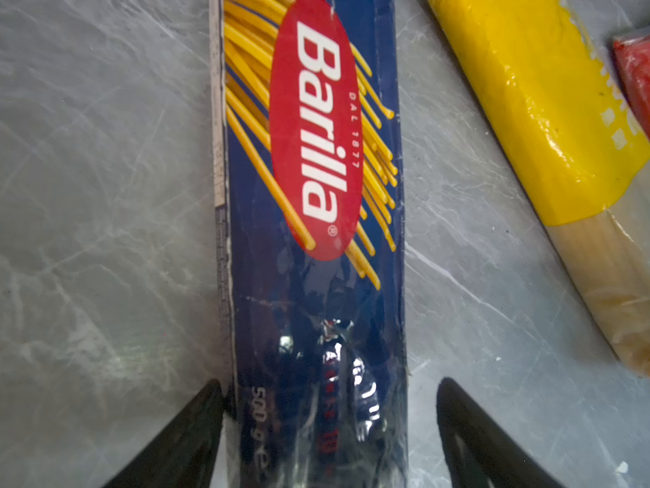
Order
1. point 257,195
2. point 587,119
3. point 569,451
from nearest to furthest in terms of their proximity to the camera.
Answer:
point 257,195
point 587,119
point 569,451

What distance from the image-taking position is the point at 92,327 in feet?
0.361

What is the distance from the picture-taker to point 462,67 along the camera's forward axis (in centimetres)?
14.5

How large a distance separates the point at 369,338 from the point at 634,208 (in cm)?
16.5

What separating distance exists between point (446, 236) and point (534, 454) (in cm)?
13.5

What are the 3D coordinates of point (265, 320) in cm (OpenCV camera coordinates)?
(-1.8, 2.2, 8.5)

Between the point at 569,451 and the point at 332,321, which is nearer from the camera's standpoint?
the point at 332,321

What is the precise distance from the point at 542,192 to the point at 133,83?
8.11 inches

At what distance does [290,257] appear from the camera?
0.085 metres

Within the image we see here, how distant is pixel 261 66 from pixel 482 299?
0.502ft

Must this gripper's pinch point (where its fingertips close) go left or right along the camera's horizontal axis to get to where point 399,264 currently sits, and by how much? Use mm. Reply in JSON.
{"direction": "right", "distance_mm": 27}

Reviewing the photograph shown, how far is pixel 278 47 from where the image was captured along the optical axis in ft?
0.287

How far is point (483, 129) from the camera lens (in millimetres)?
156

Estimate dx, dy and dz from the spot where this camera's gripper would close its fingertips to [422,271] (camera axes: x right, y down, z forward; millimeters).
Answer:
(50, -36, 50)

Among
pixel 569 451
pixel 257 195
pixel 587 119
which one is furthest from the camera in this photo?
pixel 569 451

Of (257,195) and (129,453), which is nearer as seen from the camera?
(257,195)

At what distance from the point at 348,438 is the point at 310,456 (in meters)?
0.013

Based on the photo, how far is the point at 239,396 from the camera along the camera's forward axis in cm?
8.7

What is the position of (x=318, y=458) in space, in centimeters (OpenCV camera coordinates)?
(-0.2, 6.2, 8.6)

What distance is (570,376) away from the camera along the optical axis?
0.557 feet

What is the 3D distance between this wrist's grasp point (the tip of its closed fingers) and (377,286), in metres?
0.039

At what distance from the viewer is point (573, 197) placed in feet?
0.457

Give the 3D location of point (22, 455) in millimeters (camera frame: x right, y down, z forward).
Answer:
(-111, 73, 105)

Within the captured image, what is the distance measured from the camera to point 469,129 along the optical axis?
6.04 inches

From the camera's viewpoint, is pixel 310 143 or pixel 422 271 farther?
pixel 422 271

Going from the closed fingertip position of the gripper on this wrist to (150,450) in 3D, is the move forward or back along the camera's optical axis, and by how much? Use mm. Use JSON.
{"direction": "back", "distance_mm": 29}

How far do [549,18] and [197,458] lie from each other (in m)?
0.223
